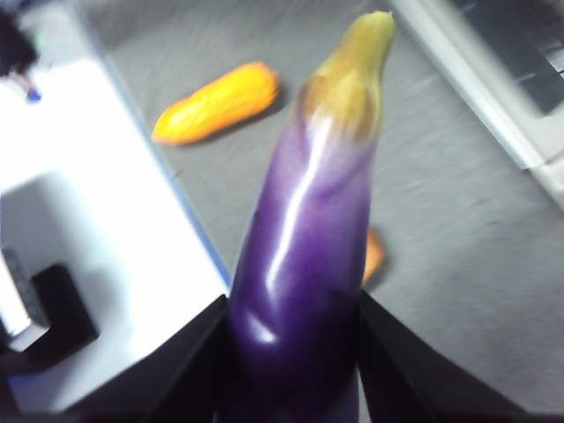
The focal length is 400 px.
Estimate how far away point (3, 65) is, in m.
0.433
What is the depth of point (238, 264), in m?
0.102
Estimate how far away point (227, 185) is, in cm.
42.0
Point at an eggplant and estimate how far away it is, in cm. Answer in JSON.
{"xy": [294, 299], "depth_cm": 9.0}
